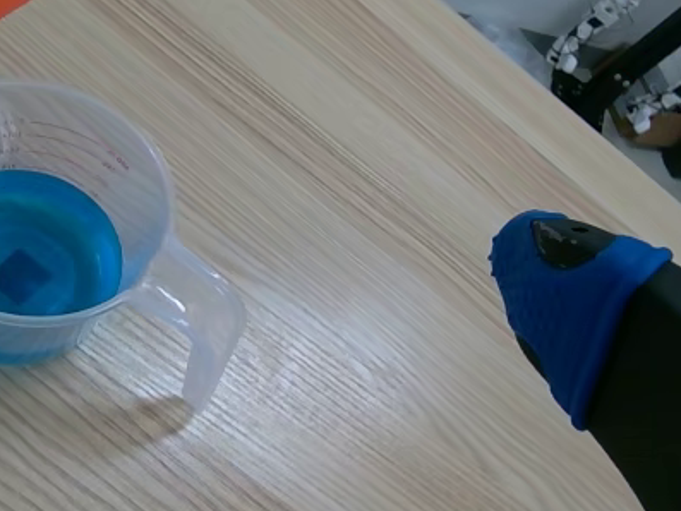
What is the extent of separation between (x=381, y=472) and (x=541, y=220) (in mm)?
253

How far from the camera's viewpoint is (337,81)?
0.434 m

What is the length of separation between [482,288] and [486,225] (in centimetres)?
4.8

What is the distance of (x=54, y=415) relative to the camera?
272 mm

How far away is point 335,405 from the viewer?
33.9 centimetres

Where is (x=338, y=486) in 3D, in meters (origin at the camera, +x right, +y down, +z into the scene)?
(-0.001, 0.108, 0.323)

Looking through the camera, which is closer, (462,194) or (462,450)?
(462,450)

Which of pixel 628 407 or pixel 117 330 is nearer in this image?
pixel 628 407

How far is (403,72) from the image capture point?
47.0cm

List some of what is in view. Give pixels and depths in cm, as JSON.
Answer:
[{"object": "cup", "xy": [28, 211], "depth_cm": 27.7}]

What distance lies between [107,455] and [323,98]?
247mm

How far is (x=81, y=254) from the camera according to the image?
28.4 centimetres

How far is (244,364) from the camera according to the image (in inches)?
12.72

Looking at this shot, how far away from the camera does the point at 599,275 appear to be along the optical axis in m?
0.096

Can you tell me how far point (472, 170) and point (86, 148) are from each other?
283mm

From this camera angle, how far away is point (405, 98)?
0.459 meters

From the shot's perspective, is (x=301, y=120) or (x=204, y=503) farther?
(x=301, y=120)

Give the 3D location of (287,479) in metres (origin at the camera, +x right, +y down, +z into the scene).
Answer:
(-0.024, 0.102, 0.311)
